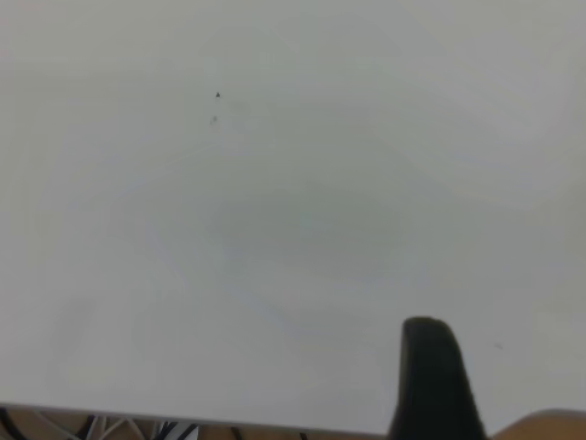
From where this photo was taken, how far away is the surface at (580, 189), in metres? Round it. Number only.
0.53
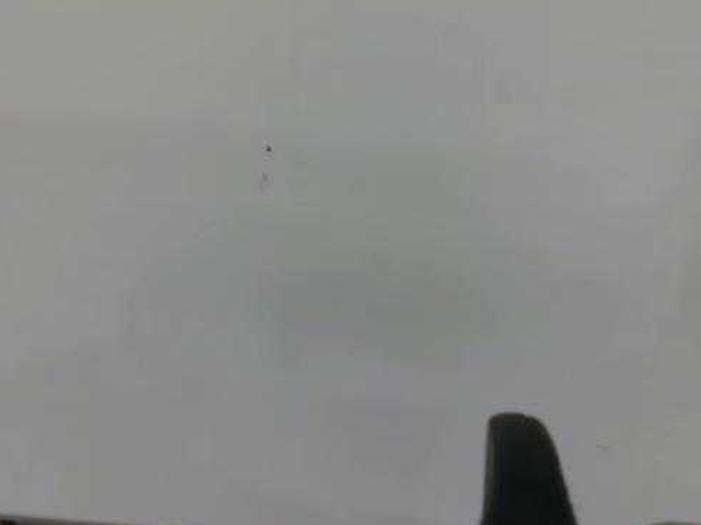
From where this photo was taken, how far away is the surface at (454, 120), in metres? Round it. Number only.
0.58
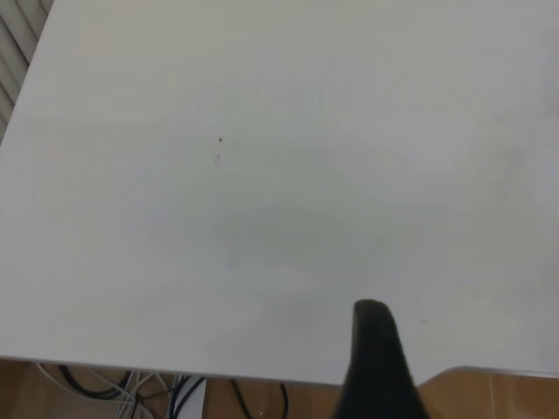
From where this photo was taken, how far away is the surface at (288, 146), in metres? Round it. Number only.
0.57
